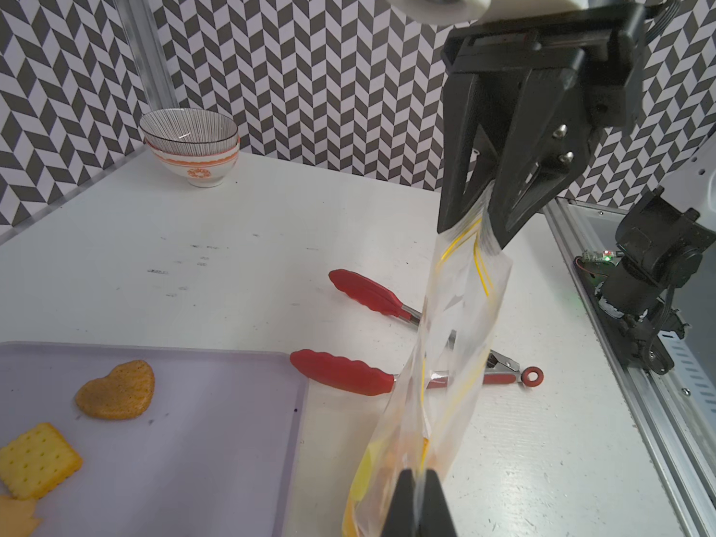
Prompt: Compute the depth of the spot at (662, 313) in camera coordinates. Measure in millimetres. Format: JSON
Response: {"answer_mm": 325}

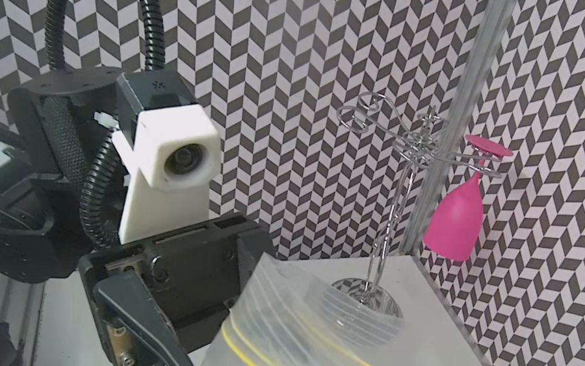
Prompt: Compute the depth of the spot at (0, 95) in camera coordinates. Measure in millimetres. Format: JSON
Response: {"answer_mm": 647}

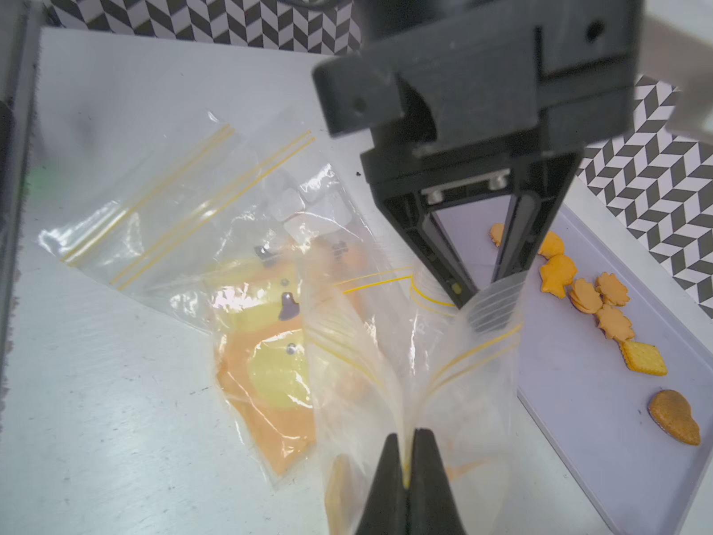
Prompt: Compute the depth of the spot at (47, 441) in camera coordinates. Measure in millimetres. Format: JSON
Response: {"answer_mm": 187}

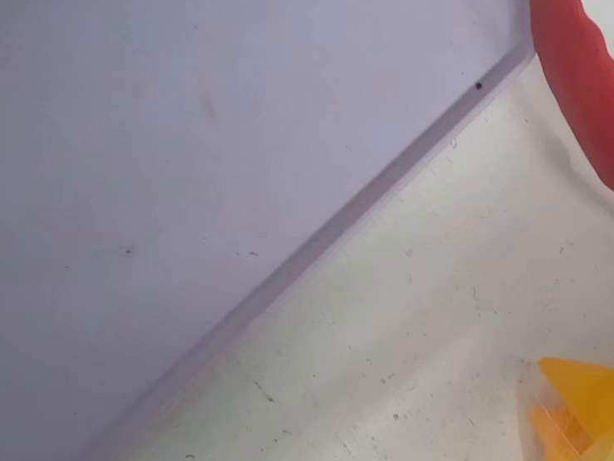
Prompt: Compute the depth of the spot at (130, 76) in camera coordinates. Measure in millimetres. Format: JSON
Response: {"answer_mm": 228}

